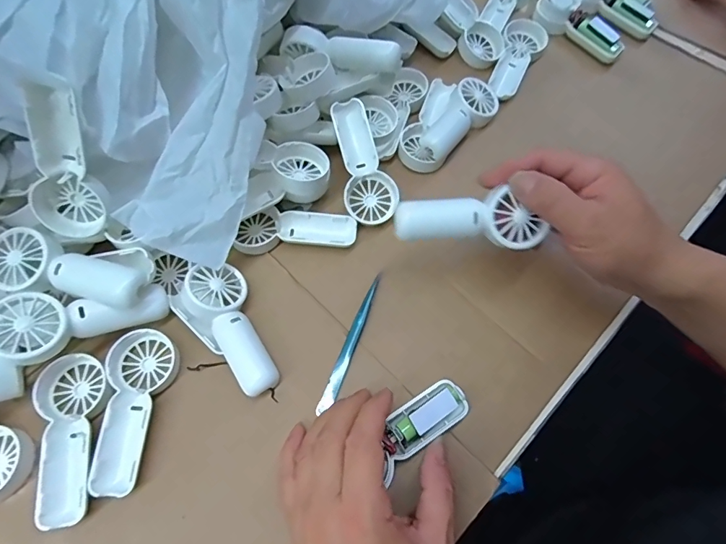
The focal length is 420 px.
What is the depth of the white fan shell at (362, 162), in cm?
38.2
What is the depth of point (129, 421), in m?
0.297
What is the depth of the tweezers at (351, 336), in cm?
33.6
